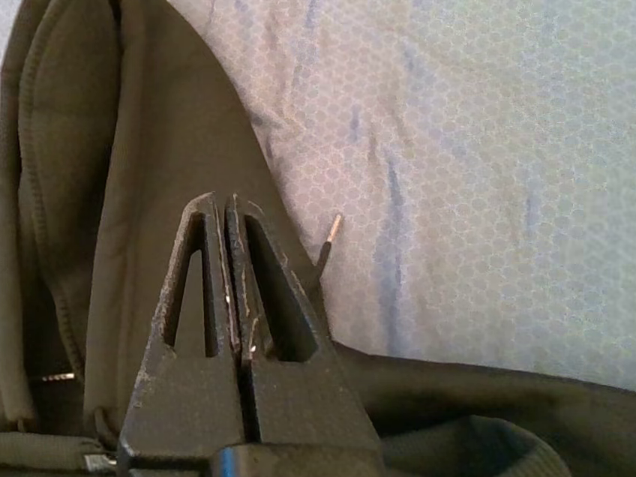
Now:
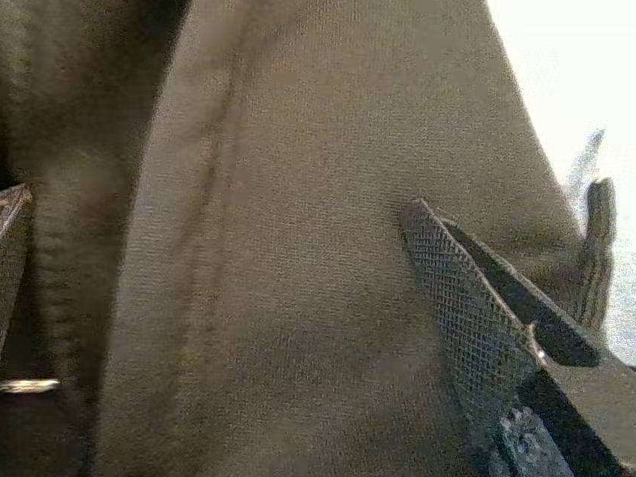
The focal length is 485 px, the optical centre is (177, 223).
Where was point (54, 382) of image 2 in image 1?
[73, 375]
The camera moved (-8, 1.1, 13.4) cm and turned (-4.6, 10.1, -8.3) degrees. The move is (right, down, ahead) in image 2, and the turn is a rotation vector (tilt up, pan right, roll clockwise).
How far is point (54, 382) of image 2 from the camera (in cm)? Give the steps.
In image 1: (73, 375)
Lens distortion: small
With the camera's turn undone = (73, 375) rotated by (4.6, -10.1, 8.3) degrees = (-37, 317)
Parallax in x = -37 − 54 = -91 px
Pixels from centre = -37 − 177 = -214 px
Depth = (focal length × move right − pixels from centre × move ahead) / parallax = (485 × (-8) − (-214) × 13.4) / (-91) = (-3880 − (-2867.6)) / (-91) = -1012.4 / (-91) = 11.1 cm
